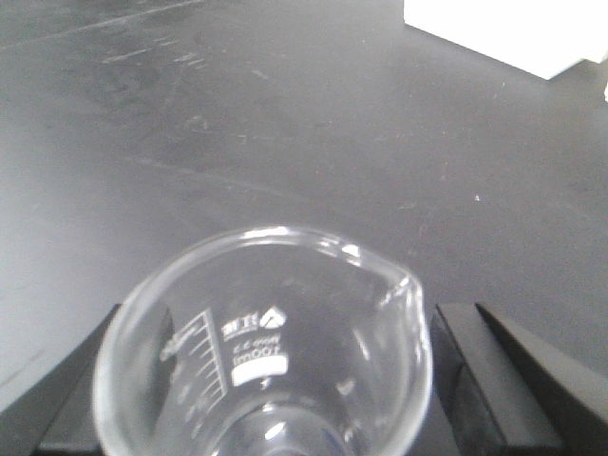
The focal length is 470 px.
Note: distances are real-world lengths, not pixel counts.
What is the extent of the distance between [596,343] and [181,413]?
0.146m

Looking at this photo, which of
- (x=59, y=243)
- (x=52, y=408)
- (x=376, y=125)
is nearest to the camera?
(x=52, y=408)

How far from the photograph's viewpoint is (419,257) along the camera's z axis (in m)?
0.200

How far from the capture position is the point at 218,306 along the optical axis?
128 mm

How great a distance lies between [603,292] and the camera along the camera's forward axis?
0.187 meters

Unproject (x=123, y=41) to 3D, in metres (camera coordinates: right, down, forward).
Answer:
(-0.130, -0.124, 0.344)

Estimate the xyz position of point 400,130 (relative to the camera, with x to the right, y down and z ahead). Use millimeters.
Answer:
(55, -46, 265)

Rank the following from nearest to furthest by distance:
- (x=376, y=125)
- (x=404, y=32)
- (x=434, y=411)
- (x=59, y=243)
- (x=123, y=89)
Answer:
(x=434, y=411) → (x=59, y=243) → (x=376, y=125) → (x=123, y=89) → (x=404, y=32)

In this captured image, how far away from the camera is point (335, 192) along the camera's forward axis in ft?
0.748

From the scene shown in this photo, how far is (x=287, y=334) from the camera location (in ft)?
0.448

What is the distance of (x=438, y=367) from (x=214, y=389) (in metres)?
0.062

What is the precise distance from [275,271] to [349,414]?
46 mm

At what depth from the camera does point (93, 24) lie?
14.45 inches

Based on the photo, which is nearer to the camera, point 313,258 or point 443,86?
point 313,258

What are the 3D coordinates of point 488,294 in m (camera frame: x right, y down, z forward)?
(0.073, 0.033, 0.187)

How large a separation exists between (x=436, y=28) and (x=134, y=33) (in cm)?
22.4

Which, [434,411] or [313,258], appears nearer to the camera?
[434,411]

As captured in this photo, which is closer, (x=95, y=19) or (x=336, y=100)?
(x=336, y=100)

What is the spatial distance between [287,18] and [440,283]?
10.52 inches

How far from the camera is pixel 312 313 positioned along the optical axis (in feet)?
0.440

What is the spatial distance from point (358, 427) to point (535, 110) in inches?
8.79

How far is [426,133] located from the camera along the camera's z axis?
0.263m

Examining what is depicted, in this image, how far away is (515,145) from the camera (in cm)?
25.4
